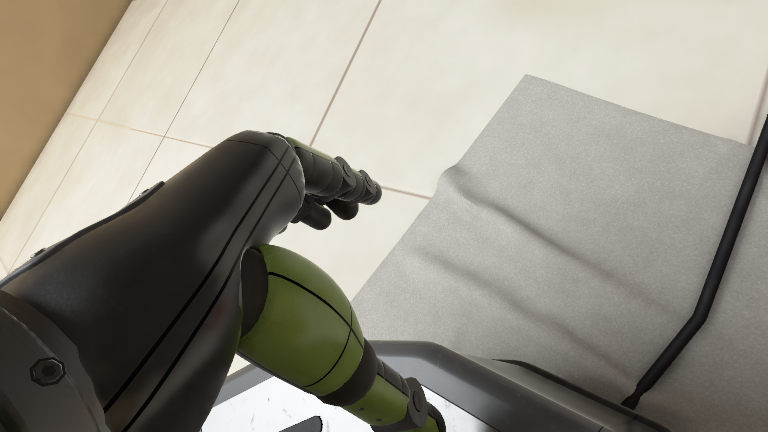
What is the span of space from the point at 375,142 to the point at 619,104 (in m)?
0.34

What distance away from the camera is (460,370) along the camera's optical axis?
0.19 m

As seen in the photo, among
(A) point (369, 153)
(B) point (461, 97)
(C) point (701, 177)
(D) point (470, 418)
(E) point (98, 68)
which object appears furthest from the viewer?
(E) point (98, 68)

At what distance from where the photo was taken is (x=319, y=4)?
91.9cm

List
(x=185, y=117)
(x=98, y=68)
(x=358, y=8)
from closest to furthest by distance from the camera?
(x=358, y=8), (x=185, y=117), (x=98, y=68)

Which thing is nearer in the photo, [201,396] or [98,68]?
[201,396]

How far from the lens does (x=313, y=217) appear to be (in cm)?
22.3

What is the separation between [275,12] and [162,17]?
30.87 inches

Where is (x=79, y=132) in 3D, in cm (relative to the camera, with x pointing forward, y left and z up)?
(155.2, 116.8, 32.0)

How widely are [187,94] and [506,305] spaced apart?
42.04 inches

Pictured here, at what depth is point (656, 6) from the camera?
482 mm

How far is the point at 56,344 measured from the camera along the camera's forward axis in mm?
61

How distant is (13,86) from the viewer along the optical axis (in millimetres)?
1632

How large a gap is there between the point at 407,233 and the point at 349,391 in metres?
0.44

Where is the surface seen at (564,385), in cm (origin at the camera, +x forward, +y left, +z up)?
(30.6, -13.7, -12.8)

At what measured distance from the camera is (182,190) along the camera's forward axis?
0.10m

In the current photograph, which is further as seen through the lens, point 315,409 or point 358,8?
point 358,8

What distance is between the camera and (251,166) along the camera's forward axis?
0.371 feet

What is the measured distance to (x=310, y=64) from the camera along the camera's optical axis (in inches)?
33.31

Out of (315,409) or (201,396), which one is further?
(315,409)

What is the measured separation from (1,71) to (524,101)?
2.05m

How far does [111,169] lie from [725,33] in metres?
1.44

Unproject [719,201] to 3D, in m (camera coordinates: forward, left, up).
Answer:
(0.377, -0.313, 0.014)
